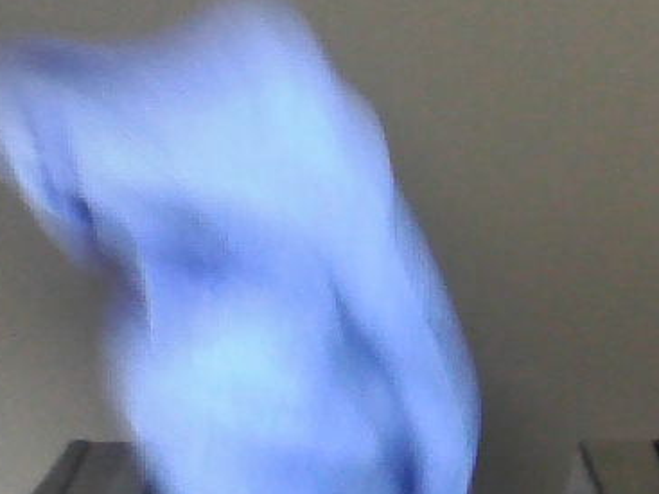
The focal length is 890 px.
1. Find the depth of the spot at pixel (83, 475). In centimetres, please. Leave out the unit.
10.2
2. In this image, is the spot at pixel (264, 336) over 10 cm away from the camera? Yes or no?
Yes
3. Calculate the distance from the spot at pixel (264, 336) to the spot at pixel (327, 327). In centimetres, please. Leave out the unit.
1.7
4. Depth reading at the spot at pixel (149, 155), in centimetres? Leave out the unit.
21.8
